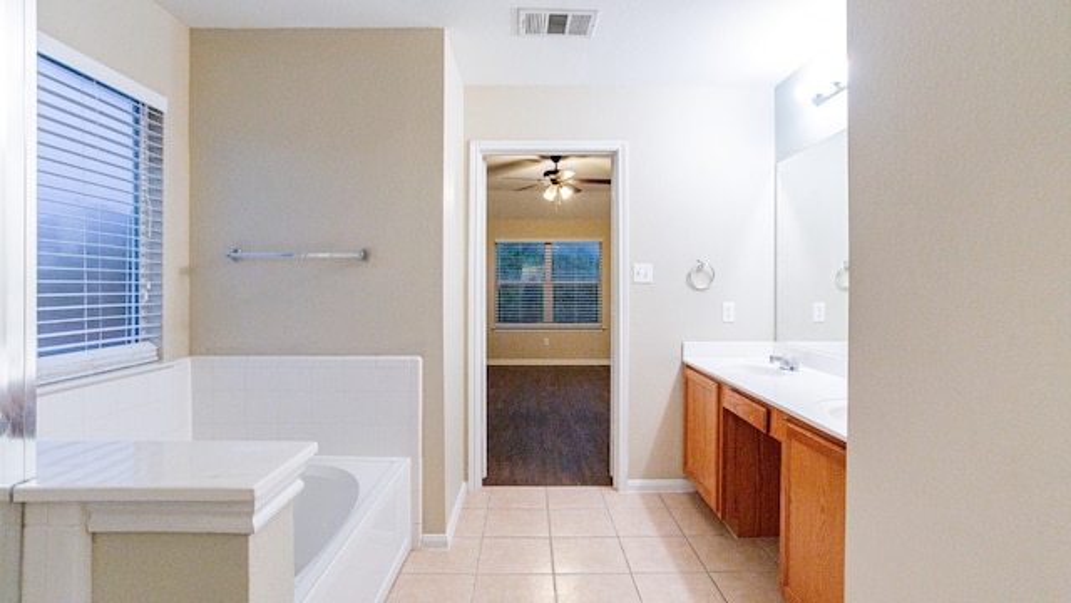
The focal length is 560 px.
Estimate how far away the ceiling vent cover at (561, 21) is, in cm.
246.8
